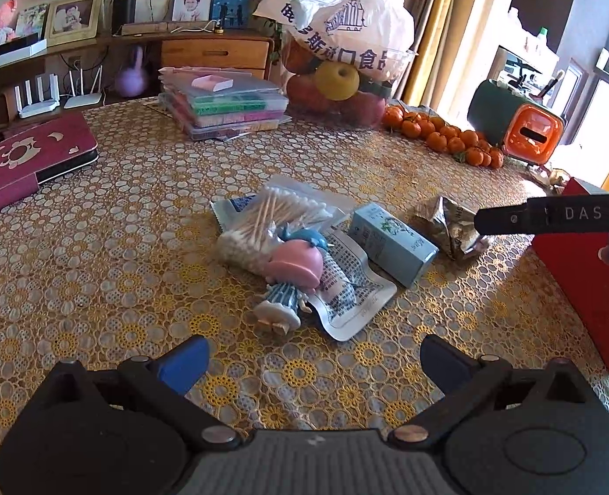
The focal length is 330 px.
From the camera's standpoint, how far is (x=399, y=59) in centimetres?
42.4

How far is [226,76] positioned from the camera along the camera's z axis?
0.418 metres

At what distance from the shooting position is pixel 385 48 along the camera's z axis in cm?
39.8

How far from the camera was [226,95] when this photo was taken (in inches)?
15.44

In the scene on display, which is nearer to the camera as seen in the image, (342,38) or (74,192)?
(74,192)

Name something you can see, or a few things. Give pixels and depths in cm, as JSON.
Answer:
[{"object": "printed sachet", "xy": [354, 300], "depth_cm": 22.4}, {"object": "silver foil packet", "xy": [452, 226], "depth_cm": 29.2}, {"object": "red box", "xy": [582, 292], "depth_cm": 26.7}, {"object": "light blue carton", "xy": [391, 243], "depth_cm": 24.8}]

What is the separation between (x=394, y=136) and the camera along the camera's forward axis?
519 millimetres

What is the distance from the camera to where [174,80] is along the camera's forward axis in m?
0.407

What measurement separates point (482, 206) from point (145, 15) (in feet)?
6.015

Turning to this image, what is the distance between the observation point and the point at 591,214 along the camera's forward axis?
0.114 meters

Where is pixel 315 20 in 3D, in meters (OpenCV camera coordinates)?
(0.012, -0.310, 0.370)

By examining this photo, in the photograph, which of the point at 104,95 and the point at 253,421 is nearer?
the point at 253,421

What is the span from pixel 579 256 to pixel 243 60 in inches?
60.27

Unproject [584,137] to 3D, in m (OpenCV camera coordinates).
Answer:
(2.387, -0.982, 1.926)

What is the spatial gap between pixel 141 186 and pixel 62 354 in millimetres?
189

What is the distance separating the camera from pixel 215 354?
0.609ft

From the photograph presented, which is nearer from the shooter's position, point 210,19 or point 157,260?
point 157,260

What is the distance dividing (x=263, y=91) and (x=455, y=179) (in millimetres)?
306
